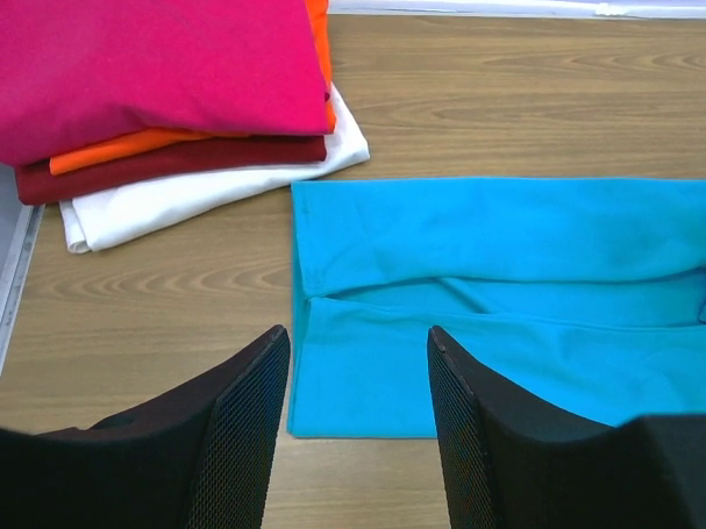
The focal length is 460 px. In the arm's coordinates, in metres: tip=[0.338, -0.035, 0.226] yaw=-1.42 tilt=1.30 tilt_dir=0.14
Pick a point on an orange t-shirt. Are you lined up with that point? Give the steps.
Orange t-shirt: pixel (154, 138)
Where the gripper would land, going straight down: (352, 418)
Error right in the picture ≈ -0.155 m
Error up in the picture ≈ 0.196 m
Picture right, in the arm's axes = (cos(yaw), sin(yaw)) = (cos(-1.42), sin(-1.42)) = (0.150, -0.989)
Picture up, in the arm's axes = (-sin(yaw), cos(yaw)) = (0.989, 0.150)
Move = error right * picture right + error up * picture up = -0.155 * (0.150, -0.989) + 0.196 * (0.989, 0.150) = (0.171, 0.183) m
Target = tip + move = (0.338, -0.035) + (0.171, 0.183) = (0.509, 0.148) m
Distance to move = sqrt(0.171^2 + 0.183^2) = 0.250 m
Lined up (within 0.02 m)? 0.250 >= 0.02, so no
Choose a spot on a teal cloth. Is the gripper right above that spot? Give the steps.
Teal cloth: pixel (593, 290)
Where the gripper would land, going straight down: (352, 418)
Error right in the picture ≈ 0.201 m
Error up in the picture ≈ 0.104 m
Picture right, in the arm's axes = (cos(yaw), sin(yaw)) = (cos(-1.42), sin(-1.42)) = (0.150, -0.989)
Picture up, in the arm's axes = (-sin(yaw), cos(yaw)) = (0.989, 0.150)
Move = error right * picture right + error up * picture up = 0.201 * (0.150, -0.989) + 0.104 * (0.989, 0.150) = (0.133, -0.183) m
Target = tip + move = (0.338, -0.035) + (0.133, -0.183) = (0.471, -0.218) m
Distance to move = sqrt(0.133^2 + (-0.183)^2) = 0.226 m
Lined up (within 0.02 m)? 0.226 >= 0.02, so no
